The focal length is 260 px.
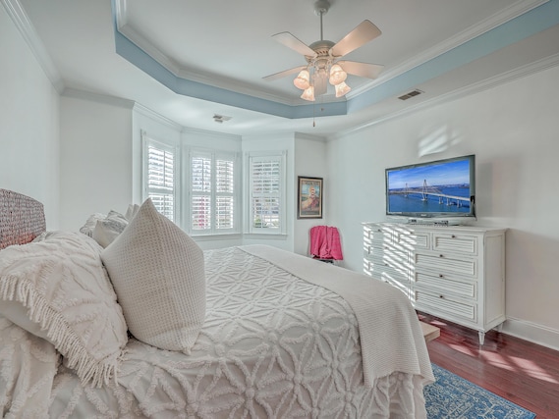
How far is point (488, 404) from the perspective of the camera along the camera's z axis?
63.1 inches

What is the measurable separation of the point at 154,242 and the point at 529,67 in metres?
3.39

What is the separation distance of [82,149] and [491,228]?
4.35 m

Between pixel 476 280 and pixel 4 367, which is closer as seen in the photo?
pixel 4 367

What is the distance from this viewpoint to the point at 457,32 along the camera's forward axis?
2.34 meters

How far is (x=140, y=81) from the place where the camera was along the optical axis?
8.89ft

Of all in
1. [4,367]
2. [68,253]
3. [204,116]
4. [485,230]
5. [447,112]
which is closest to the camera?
[4,367]

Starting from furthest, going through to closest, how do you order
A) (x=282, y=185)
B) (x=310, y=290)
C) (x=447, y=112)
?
(x=282, y=185) → (x=447, y=112) → (x=310, y=290)

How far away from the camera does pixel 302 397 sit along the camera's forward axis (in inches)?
38.0

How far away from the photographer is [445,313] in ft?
8.44

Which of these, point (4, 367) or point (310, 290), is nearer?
point (4, 367)

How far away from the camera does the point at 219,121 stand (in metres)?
3.85

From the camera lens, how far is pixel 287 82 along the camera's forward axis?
10.7ft

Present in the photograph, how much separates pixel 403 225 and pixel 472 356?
1.36 meters

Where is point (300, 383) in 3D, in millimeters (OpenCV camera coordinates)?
(76, 634, 957)

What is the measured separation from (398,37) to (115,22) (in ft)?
8.00

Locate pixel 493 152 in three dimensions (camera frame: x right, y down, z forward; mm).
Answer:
(2185, -580, 2658)

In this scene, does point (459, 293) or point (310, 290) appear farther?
point (459, 293)

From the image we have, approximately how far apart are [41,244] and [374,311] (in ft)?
4.20

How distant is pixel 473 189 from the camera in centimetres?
264

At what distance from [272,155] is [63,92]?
283 cm

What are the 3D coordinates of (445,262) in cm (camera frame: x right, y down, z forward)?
(164, 53, 258)

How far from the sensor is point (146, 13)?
84.3 inches
